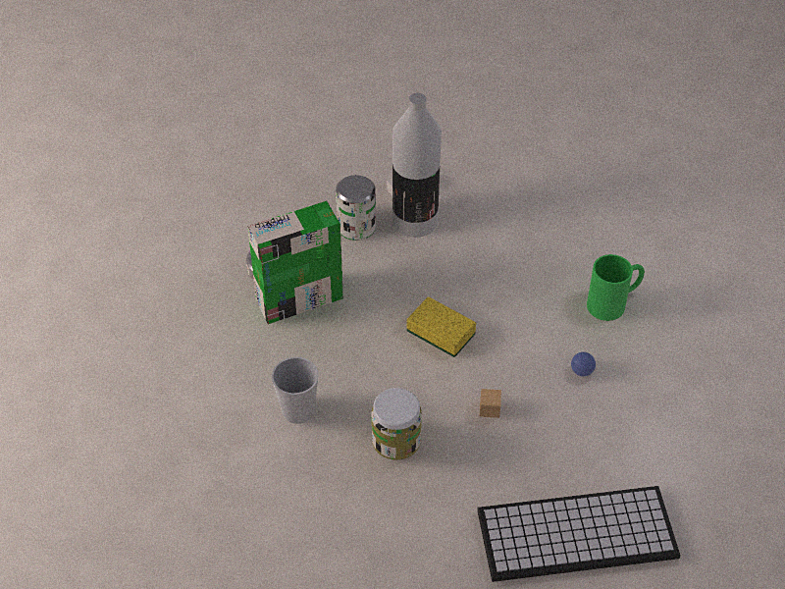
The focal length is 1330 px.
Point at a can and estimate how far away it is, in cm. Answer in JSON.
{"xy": [356, 207], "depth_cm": 247.6}
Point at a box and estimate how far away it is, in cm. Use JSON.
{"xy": [296, 261], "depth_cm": 232.4}
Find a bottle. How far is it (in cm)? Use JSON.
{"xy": [416, 170], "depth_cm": 242.0}
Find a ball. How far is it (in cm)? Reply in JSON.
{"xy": [583, 364], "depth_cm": 231.0}
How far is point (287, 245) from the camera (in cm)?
228.5
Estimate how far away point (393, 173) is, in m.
2.466
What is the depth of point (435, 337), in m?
2.361
